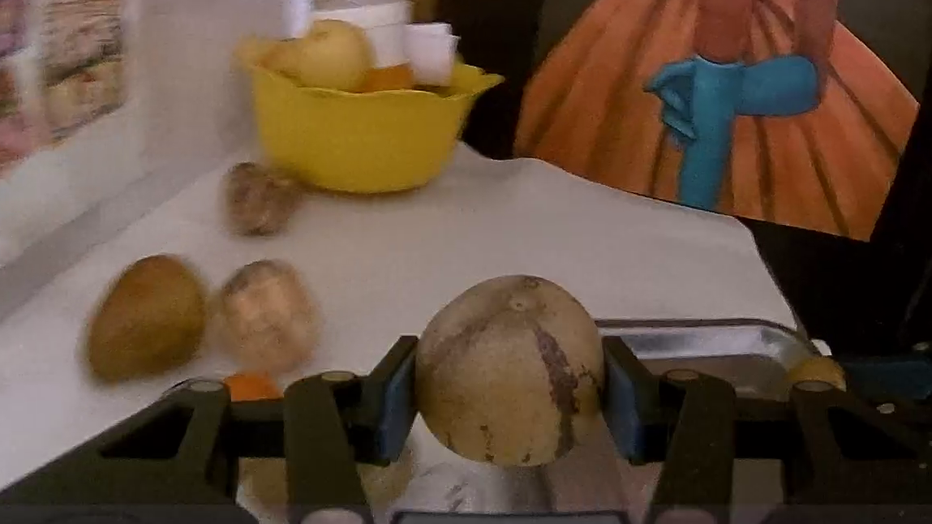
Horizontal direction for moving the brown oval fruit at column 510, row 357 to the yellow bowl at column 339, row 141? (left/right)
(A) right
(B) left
B
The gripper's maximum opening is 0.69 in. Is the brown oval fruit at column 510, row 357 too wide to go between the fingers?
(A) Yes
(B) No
A
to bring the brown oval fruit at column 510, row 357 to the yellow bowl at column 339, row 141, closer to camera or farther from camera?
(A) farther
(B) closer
A
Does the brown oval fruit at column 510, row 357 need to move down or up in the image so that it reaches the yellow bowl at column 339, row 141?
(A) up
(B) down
A
